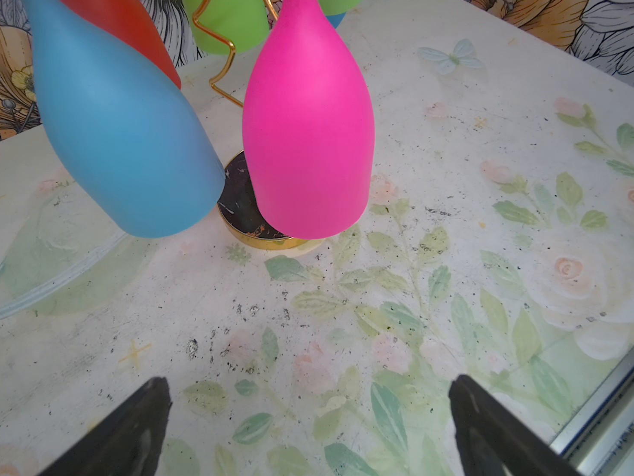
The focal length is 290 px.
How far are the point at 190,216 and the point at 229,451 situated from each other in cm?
20.0

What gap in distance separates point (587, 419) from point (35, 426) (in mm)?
504

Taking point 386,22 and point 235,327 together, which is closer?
point 235,327

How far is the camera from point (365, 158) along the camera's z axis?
163mm

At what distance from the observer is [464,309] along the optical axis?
1.025 ft

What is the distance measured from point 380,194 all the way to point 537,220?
7.48 inches

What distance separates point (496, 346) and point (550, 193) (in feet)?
0.698

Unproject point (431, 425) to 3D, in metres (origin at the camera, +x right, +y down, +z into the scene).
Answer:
(0.102, 0.156, 0.266)

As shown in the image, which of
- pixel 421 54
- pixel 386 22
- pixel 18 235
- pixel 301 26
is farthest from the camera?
pixel 386 22

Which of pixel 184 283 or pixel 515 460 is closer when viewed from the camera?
pixel 515 460

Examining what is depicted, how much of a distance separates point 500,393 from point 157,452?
297mm

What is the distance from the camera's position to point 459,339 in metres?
0.299

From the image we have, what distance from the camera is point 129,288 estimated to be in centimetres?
33.1

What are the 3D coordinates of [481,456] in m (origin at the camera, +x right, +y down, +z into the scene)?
(0.046, 0.057, 0.085)

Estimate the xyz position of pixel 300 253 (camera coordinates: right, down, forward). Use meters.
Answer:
(-0.020, 0.017, 0.347)

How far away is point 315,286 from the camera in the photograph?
1.075ft

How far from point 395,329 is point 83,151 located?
0.287 meters

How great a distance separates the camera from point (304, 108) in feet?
0.420

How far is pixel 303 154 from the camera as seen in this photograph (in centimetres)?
14.1

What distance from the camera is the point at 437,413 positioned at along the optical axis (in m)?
0.270

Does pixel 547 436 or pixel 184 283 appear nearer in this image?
pixel 547 436

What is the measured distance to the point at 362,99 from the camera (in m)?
0.142

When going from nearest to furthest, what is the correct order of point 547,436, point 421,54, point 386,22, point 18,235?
point 547,436
point 18,235
point 421,54
point 386,22
